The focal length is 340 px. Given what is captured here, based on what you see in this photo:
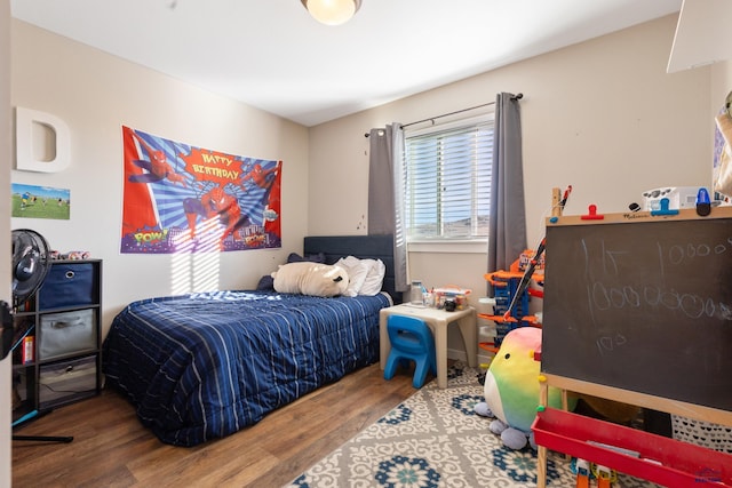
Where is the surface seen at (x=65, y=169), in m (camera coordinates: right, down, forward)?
(-2.08, -0.52, 2.35)

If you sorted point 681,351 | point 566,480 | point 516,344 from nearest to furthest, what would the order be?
1. point 681,351
2. point 566,480
3. point 516,344

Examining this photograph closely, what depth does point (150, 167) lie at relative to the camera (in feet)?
9.12

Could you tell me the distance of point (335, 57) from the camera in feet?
8.52

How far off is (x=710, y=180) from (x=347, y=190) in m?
2.84

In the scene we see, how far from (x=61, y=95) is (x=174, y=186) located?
0.91m

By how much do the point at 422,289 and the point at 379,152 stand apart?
55.6 inches

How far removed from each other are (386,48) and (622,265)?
2094 mm

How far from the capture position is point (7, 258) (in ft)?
1.84

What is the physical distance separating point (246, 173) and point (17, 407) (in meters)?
2.40

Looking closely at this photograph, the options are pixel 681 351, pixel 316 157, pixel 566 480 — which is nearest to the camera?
pixel 681 351

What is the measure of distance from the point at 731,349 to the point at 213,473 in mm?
2042

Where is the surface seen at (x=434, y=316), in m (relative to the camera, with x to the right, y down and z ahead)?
(0.50, 0.53, 2.49)

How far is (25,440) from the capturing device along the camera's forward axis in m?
1.78

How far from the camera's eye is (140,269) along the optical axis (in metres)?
2.73

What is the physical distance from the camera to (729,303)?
3.58ft

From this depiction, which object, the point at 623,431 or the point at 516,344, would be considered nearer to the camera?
the point at 623,431

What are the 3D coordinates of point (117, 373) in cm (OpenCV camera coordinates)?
(-173, 90, 236)

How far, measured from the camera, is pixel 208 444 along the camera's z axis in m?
1.76

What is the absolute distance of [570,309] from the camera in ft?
4.49

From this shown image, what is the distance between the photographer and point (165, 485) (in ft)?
4.81

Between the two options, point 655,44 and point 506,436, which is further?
point 655,44
